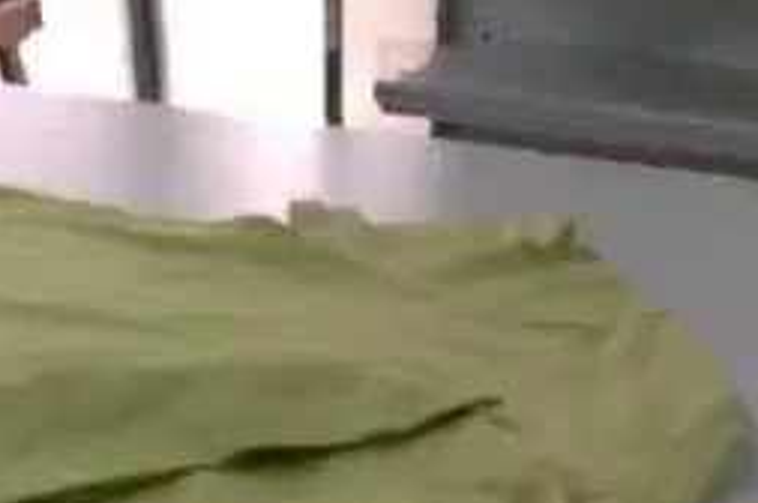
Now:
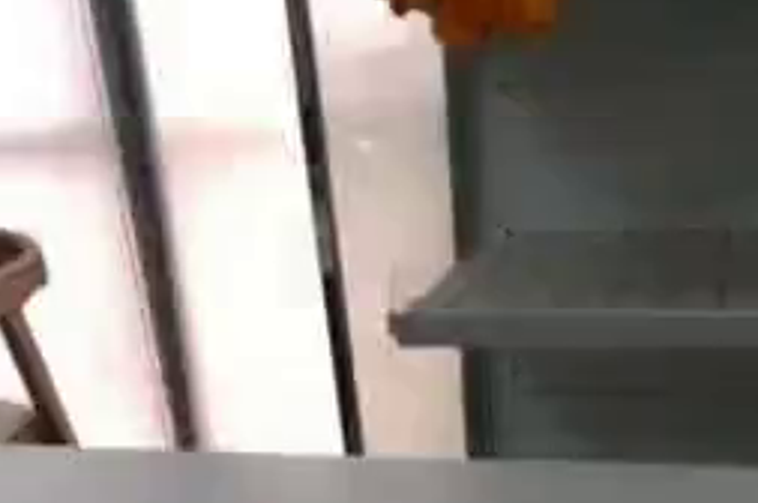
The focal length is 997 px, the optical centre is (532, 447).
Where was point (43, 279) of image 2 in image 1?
[38, 20]
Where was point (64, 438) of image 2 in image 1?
hidden
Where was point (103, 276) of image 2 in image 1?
[89, 35]
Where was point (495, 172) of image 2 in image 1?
out of view
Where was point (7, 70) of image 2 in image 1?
out of view
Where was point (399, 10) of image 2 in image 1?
out of view
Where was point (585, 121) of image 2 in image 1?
out of view
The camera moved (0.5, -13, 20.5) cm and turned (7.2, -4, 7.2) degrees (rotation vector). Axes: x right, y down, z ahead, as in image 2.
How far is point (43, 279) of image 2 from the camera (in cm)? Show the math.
Match in image 1: (38, 20)
Lens distortion: small
Corrected for the turn = (38, 20) rotated by (-7.2, 4, -7.2) degrees = (101, 227)
Shift in x = 101 - 43 = 58 px
Pixels from centre = 101 - 532 = -431 px
Depth = (focal length * move right - pixels from centre * move ahead) / shift = (997 * 0.5 - (-431) * 20.5) / 58 = (498.5 - (-8835.5)) / 58 = 9334 / 58 = 160.9 cm
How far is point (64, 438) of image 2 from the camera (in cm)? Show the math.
Match in image 1: hidden, so can't triangulate
Depth by eye: about 165.8 cm
